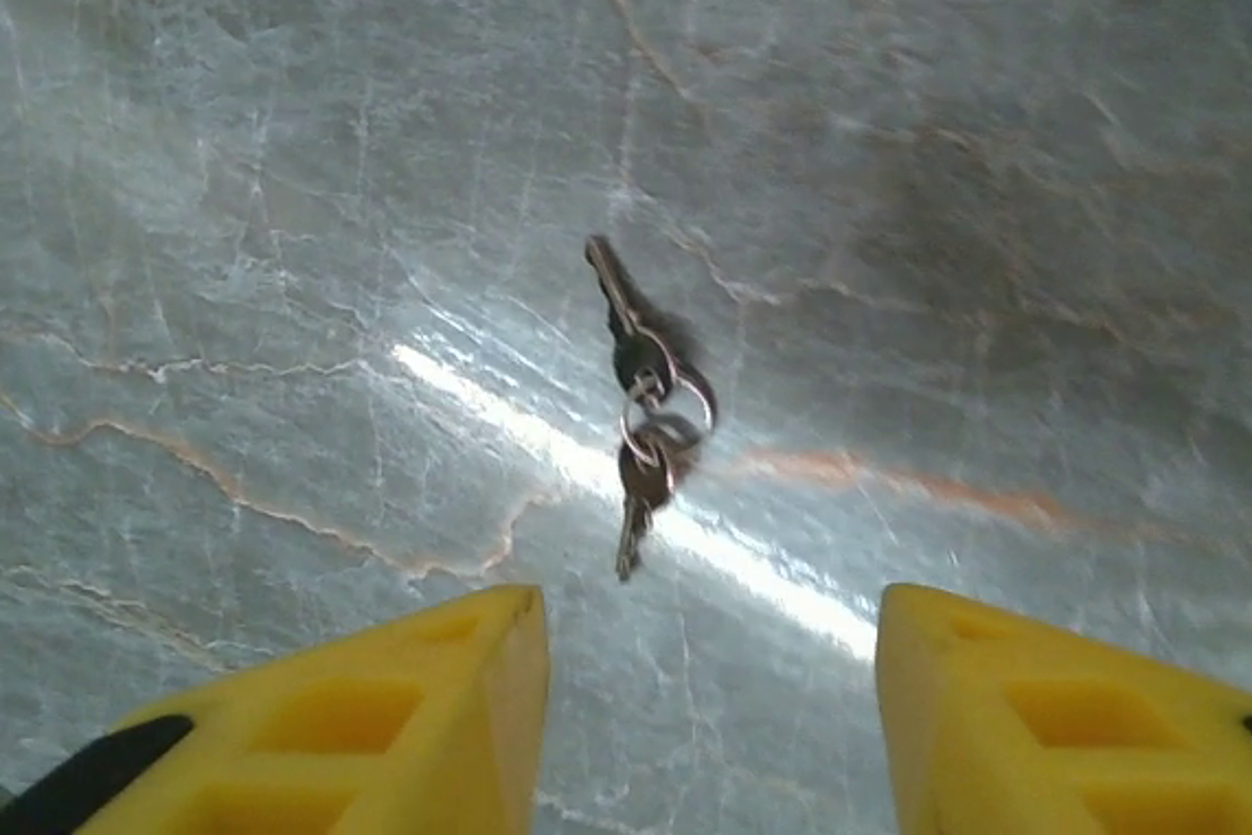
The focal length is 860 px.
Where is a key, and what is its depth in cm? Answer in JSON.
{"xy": [645, 364], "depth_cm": 14.6}
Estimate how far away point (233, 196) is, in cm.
16.4
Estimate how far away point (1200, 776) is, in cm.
5.8
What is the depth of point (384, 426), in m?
0.164
